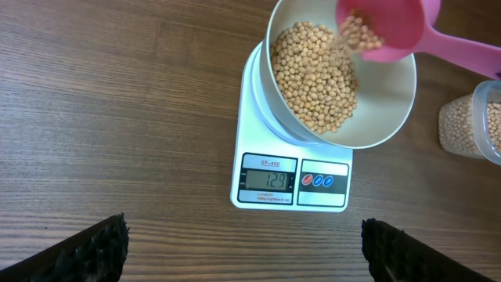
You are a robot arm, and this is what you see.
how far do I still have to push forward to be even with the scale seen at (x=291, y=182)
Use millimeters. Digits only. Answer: 175
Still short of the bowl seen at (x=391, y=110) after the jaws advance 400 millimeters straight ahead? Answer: No
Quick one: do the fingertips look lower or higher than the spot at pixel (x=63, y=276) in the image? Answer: Higher
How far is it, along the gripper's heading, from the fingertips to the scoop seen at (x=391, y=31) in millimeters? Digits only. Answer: 149
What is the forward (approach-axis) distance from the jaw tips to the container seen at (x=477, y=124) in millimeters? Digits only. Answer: 240
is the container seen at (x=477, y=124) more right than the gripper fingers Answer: Yes
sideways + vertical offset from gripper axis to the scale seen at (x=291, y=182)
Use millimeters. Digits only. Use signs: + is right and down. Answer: 47, 101
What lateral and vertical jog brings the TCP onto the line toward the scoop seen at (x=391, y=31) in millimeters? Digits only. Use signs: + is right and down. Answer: 112, -62
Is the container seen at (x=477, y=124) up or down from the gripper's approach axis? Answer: down
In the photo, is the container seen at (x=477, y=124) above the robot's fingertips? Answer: Yes
